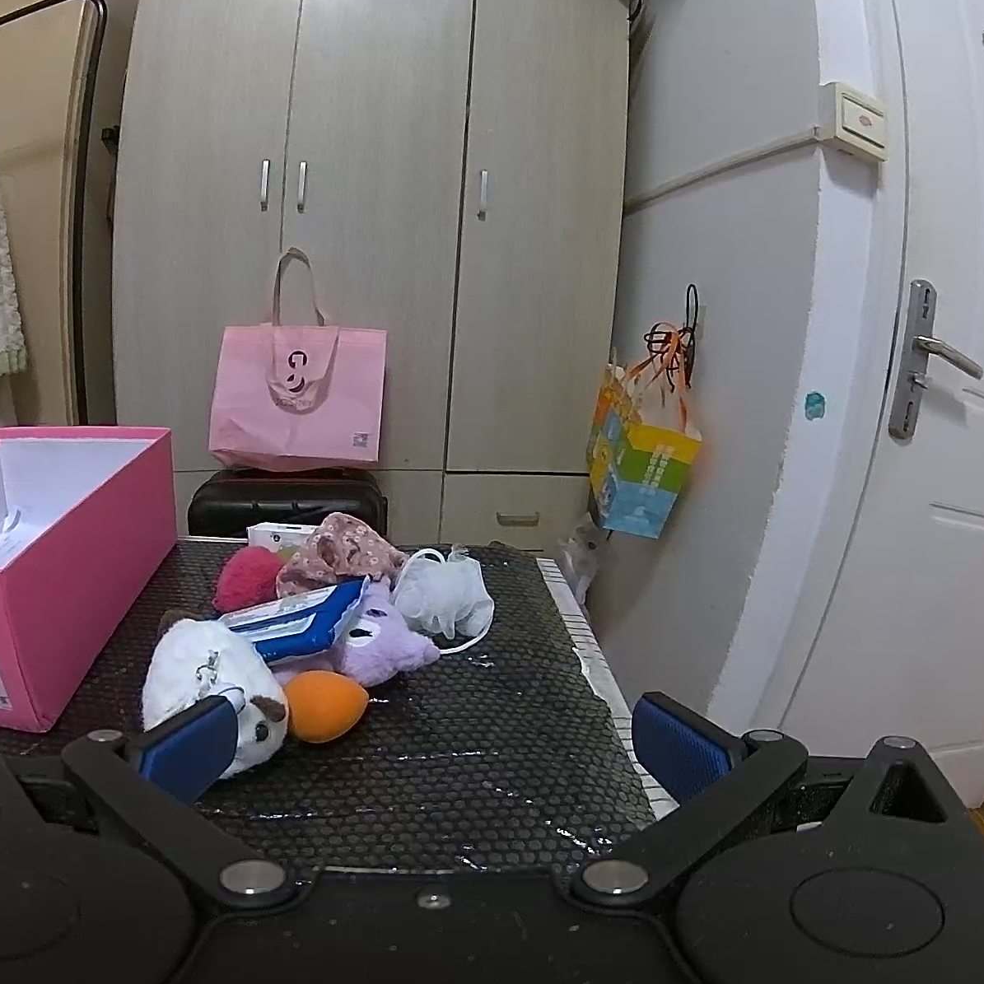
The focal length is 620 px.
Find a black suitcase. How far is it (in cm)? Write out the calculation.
Pixel: (237, 498)
Edges: (190, 503), (386, 502)
Size in the image = sqrt((386 - 190)^2 + (503 - 502)^2) = 196 px
True size: about 36.3 cm
Depth = focal length * true size / size in the image = 620 * 36.3 / 196 = 114.8 cm
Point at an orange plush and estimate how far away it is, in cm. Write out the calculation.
Pixel: (328, 702)
Edges: (324, 670), (332, 739)
Size in the image = sqrt((332 - 324)^2 + (739 - 670)^2) = 69 px
True size: about 3.9 cm
Depth = focal length * true size / size in the image = 620 * 3.9 / 69 = 35.0 cm
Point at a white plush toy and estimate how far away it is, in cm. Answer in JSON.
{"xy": [201, 658], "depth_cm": 29.1}
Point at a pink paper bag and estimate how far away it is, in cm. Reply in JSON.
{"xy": [297, 394], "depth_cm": 108.0}
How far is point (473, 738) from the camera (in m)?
0.35
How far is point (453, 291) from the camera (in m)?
1.15
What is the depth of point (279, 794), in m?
0.29
